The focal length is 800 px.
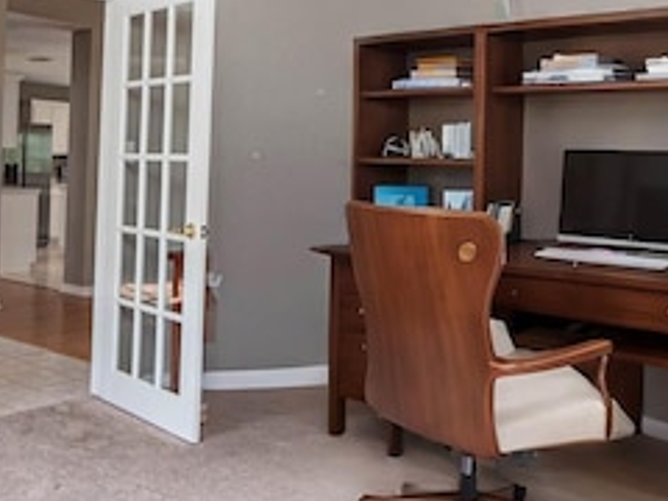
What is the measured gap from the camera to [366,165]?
13.8ft

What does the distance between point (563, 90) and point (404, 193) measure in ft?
2.75

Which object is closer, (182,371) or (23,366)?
(182,371)

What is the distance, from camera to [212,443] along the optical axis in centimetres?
357

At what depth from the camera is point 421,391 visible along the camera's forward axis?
2580 mm

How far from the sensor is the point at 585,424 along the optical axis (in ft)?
8.60

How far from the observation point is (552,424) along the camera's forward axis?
259 cm

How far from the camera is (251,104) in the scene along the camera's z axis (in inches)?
175

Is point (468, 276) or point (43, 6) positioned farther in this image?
point (43, 6)

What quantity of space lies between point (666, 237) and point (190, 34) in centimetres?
212

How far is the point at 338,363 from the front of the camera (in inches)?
149

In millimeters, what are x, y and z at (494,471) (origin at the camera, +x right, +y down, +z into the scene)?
(602, 876, 3570)

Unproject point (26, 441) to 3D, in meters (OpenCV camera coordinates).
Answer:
(-1.33, 0.83, 3.36)

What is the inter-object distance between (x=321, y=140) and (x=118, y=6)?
1.41m

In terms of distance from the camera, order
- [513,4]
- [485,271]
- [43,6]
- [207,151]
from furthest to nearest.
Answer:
1. [43,6]
2. [513,4]
3. [207,151]
4. [485,271]

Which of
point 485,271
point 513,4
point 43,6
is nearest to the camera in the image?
point 485,271

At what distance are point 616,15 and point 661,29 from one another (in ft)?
1.25

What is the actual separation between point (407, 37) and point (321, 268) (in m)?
1.42

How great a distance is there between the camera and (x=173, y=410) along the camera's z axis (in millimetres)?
3625

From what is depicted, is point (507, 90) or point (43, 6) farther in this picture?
point (43, 6)

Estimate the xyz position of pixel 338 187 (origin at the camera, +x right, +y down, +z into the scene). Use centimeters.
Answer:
(0, -37, 469)

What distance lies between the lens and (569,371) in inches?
120

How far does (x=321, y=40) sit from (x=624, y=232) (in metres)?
1.93
